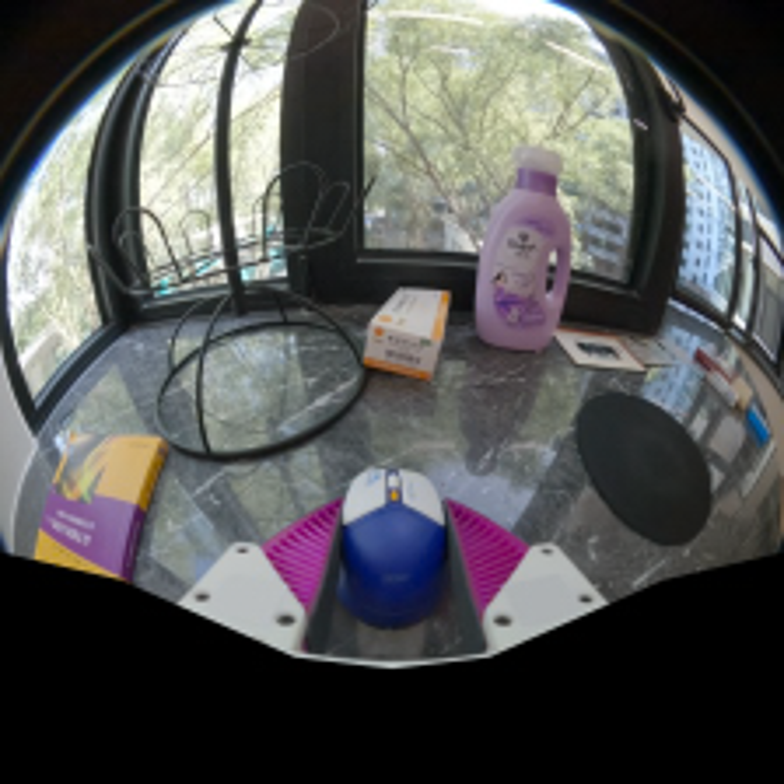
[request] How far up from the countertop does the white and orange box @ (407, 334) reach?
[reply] 0.058 meters
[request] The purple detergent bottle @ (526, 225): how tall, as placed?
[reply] 0.256 meters
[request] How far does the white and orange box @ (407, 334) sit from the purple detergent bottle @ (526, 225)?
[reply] 0.191 meters
